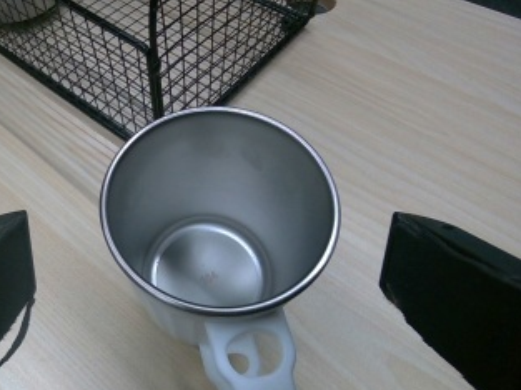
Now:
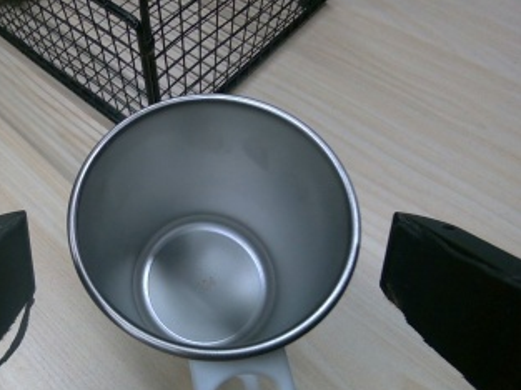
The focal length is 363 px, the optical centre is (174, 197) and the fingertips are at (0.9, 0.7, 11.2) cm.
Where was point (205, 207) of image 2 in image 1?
[206, 209]
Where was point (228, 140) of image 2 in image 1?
[229, 147]
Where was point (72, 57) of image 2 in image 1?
[79, 76]
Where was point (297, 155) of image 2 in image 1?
[287, 159]
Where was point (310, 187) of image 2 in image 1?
[299, 181]
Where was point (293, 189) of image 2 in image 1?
[285, 184]
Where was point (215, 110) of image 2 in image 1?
[218, 120]
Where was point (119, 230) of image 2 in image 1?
[133, 229]
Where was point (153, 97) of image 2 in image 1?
[158, 112]
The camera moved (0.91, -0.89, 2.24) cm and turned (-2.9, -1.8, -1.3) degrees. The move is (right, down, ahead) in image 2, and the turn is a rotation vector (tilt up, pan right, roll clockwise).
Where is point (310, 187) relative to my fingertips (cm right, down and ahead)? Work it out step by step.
Match in image 1: (299, 181)
Lens distortion: small
With the camera's turn undone = (299, 181) rotated by (2.9, 1.8, 1.3) degrees = (313, 165)
Parallax in y = 165 − 187 = -22 px
Pixels from centre = 165 − 197 = -32 px
Depth = (focal length × move down − pixels from centre × move ahead) ÷ parallax = (363 × (-0.89) − (-32) × 2.24) ÷ (-22) = (-323.07 − (-71.68)) ÷ (-22) = -251.39 ÷ (-22) = 11.4 cm
Right of the camera = (x − centre x) × depth ÷ focal length = (310 − 174) × 11.4 ÷ 363 = 4.3 cm
Down from the camera = (y − centre y) × depth ÷ focal length = (187 − 197) × 11.4 ÷ 363 = -0.3 cm
From the fingertips = (right, down, depth) − fingertips = (4.3, -0.3, 11.4) − (0.9, 0.7, 11.2) = (3.4, -1.0, 0.2) cm
Would closing now pinch that exact spot? maybe
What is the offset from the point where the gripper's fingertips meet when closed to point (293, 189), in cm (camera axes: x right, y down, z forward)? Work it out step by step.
Match in image 1: (285, 184)
Lens distortion: small
With the camera's turn undone = (285, 184) rotated by (2.9, 1.8, 1.3) degrees = (298, 168)
Parallax in y = 168 − 189 = -21 px
Pixels from centre = 168 − 197 = -29 px
Depth = (focal length × move down − pixels from centre × move ahead) ÷ parallax = (363 × (-0.89) − (-29) × 2.24) ÷ (-21) = (-323.07 − (-64.96)) ÷ (-21) = -258.11 ÷ (-21) = 12.3 cm
Right of the camera = (x − centre x) × depth ÷ focal length = (293 − 174) × 12.3 ÷ 363 = 4.0 cm
Down from the camera = (y − centre y) × depth ÷ focal length = (189 − 197) × 12.3 ÷ 363 = -0.3 cm
From the fingertips = (right, down, depth) − fingertips = (4.0, -0.3, 12.3) − (0.9, 0.7, 11.2) = (3.1, -1.0, 1.1) cm
Would closing now pinch that exact spot? maybe
